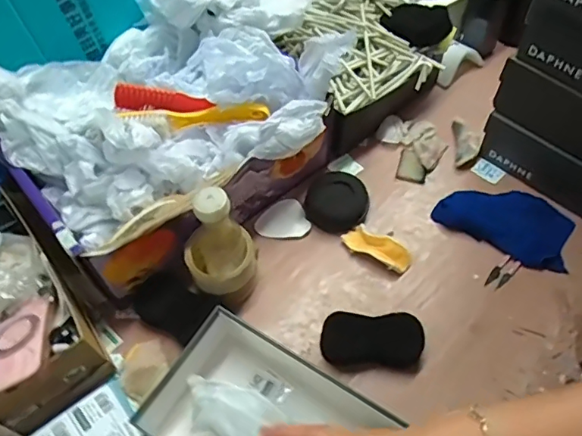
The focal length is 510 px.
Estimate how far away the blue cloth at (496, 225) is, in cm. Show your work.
Edge pixels: (434, 206), (567, 273)
Real size across the view ≈ 21.8 cm
Size in the image = sqrt((567 - 434)^2 + (273 - 206)^2) = 149 px
Depth = focal length * real size / size in the image = 510 * 21.8 / 149 = 74.6 cm
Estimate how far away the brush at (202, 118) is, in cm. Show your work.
Edge pixels: (125, 119), (270, 111)
Real size across the view ≈ 19.4 cm
Size in the image = sqrt((270 - 125)^2 + (119 - 111)^2) = 145 px
Depth = focal length * real size / size in the image = 510 * 19.4 / 145 = 68.2 cm
